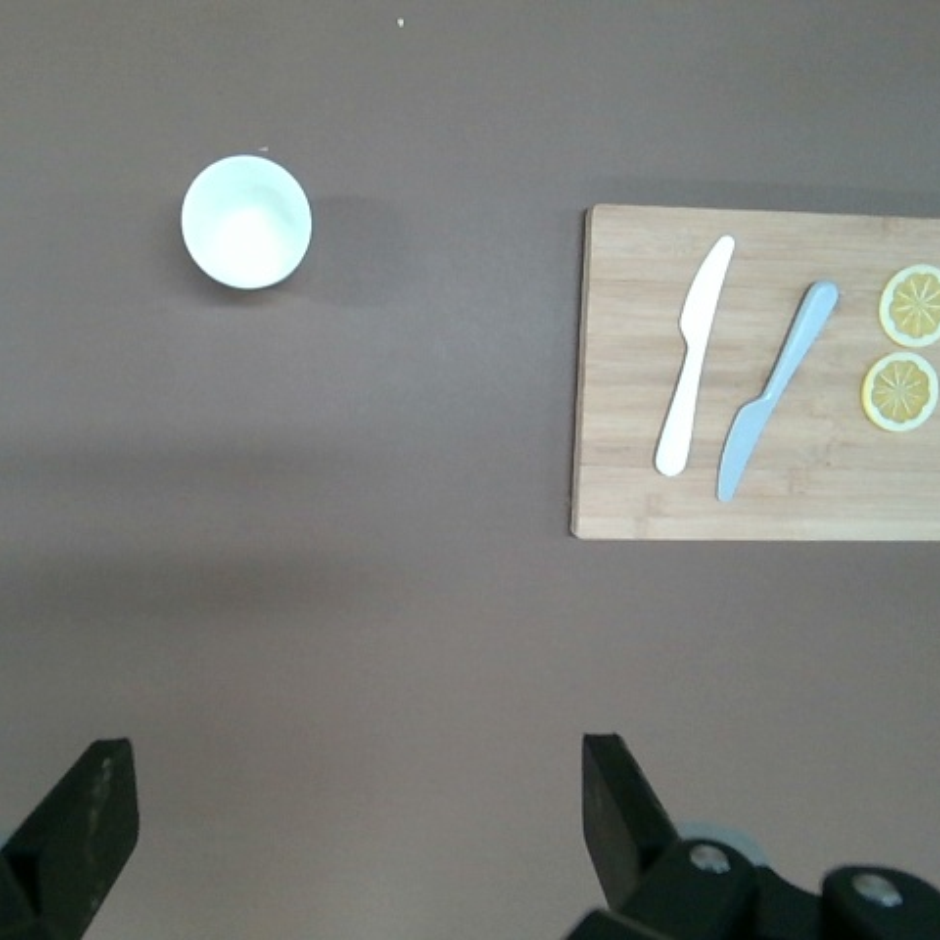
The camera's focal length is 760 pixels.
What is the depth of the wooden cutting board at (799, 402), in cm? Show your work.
True span ≈ 23.8 cm
Edges: (793, 539), (808, 214)
Apparent span = sqrt((808 - 793)^2 + (539 - 214)^2) = 325 px
Depth = focal length * true span / apparent span = 760 * 23.8 / 325 = 55.7 cm
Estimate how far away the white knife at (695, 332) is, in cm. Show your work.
True span ≈ 16.9 cm
Edges: (665, 474), (715, 243)
Apparent span = sqrt((715 - 665)^2 + (474 - 243)^2) = 236 px
Depth = focal length * true span / apparent span = 760 * 16.9 / 236 = 54.4 cm
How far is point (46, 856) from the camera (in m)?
0.114
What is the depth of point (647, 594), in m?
0.578
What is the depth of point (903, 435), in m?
0.566
